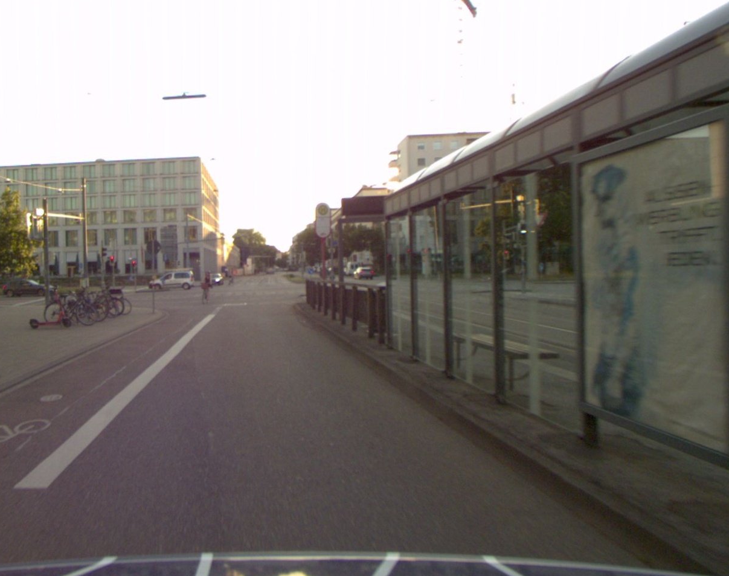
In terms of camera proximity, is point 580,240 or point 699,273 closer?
point 699,273

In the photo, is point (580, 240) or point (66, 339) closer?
point (580, 240)

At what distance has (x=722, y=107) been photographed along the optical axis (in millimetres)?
3450

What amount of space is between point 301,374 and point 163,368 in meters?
2.42

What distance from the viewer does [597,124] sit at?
172 inches

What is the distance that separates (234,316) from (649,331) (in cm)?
1711

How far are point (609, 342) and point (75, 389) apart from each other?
21.6ft

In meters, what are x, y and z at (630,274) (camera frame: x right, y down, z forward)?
(1.55, -0.09, 4.08)

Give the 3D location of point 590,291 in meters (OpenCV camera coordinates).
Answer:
(1.45, 0.02, 4.40)

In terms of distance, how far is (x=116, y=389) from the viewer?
7.33 m

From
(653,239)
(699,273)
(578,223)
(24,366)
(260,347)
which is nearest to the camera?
(699,273)

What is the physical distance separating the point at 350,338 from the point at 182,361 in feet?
12.6

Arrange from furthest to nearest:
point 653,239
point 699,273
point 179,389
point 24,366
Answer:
point 24,366, point 179,389, point 653,239, point 699,273

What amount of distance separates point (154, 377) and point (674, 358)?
6940 millimetres

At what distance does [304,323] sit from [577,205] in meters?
12.9

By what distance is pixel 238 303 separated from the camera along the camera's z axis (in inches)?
1066

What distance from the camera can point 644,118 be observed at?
156 inches

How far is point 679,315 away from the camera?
3.70 m

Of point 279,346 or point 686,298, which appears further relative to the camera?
point 279,346

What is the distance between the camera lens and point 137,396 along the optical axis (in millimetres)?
7021

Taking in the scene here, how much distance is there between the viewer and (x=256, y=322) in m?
17.3

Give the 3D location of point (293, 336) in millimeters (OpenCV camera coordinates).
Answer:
(-1863, 1212, 13659)

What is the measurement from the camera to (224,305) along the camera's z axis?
1030 inches
